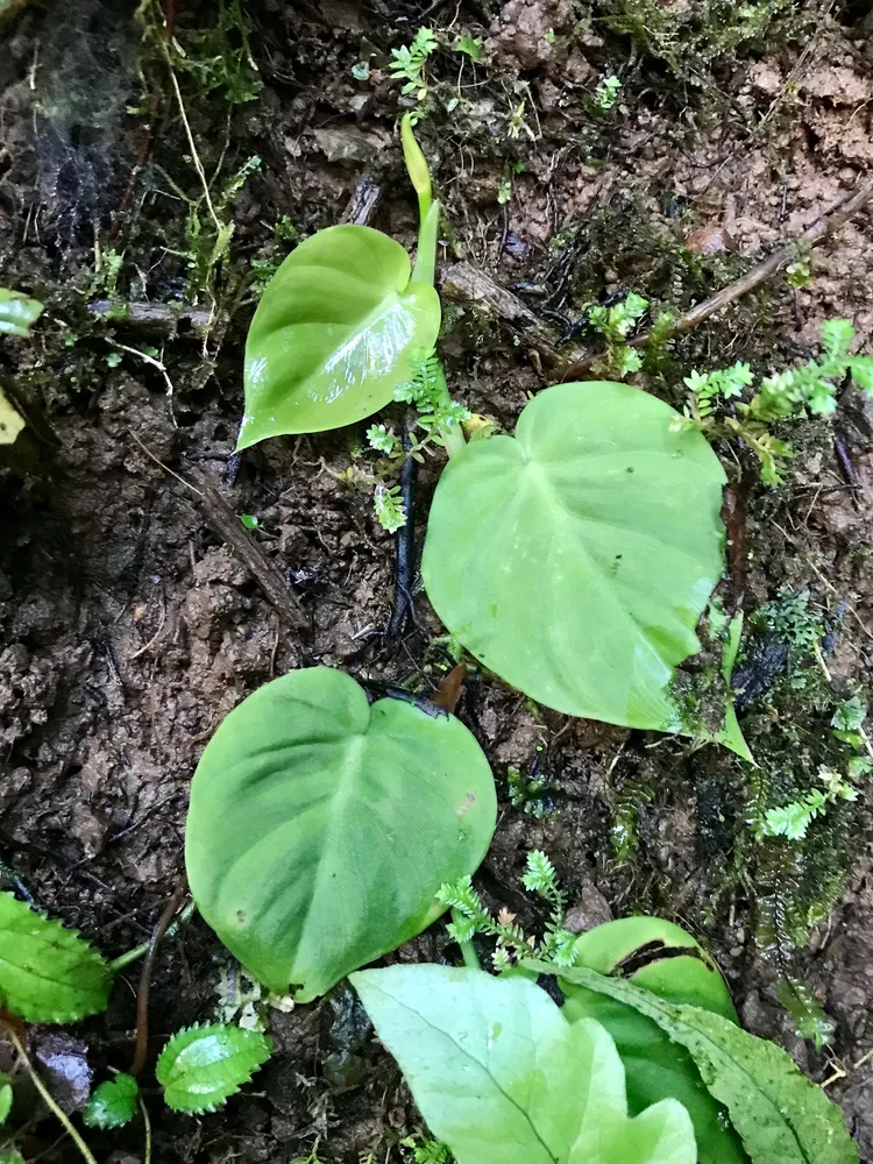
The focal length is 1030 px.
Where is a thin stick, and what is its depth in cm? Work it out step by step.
Position in the image: (240, 544)
Opposite edges: (133, 432), (307, 625)
Span in pixels = sqrt((307 - 133)^2 + (625 - 432)^2) = 260 px
Actual span ≈ 6.5 cm
Distance = focal length * actual span / span in pixels = 1030 * 6.5 / 260 = 25.8 cm
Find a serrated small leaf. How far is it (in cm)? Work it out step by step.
Position in the image: (210, 1065)
Opposite edges: (163, 1087), (267, 1037)
Span in pixels = sqrt((267 - 163)^2 + (1087 - 1037)^2) = 115 px
Actual span ≈ 2.6 cm
Distance = focal length * actual span / span in pixels = 1030 * 2.6 / 115 = 23.3 cm
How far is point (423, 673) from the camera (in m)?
0.258
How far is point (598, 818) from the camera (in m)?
0.257
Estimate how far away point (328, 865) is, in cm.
23.1
